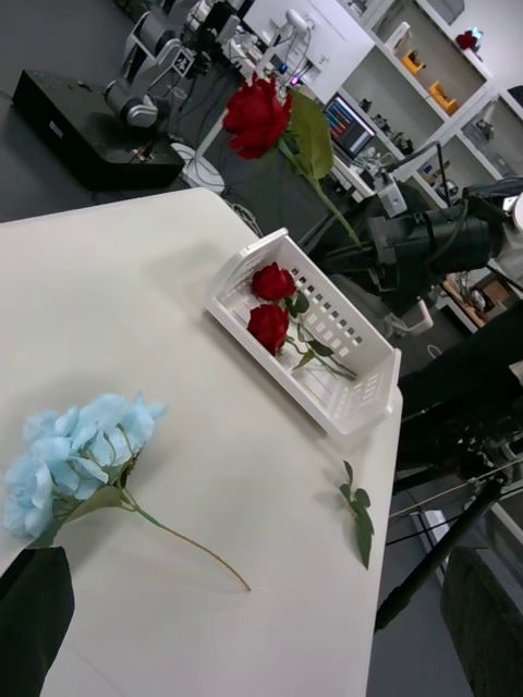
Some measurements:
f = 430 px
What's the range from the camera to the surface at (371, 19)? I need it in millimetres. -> Approximately 3791mm
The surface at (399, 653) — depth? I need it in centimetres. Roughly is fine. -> Approximately 167cm
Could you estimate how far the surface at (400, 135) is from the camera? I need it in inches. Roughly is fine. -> Approximately 164in
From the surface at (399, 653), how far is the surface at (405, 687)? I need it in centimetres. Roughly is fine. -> Approximately 10cm
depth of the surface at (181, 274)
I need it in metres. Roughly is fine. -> Approximately 0.75m
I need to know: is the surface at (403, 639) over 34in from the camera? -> Yes
